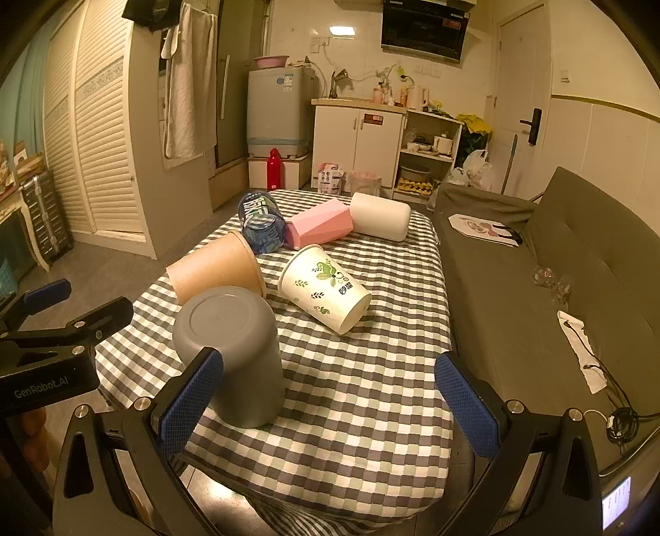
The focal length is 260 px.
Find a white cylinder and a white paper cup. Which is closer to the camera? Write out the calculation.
White cylinder: at (376, 216), depth ≈ 40.8 cm
White paper cup: at (312, 280), depth ≈ 24.9 cm
Depths: 24.9 < 40.8
Closer to the camera: white paper cup
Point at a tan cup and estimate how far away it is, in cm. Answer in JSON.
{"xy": [225, 263], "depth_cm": 23.5}
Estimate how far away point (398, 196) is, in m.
2.04
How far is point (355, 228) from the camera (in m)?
0.43
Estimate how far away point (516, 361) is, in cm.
47.0
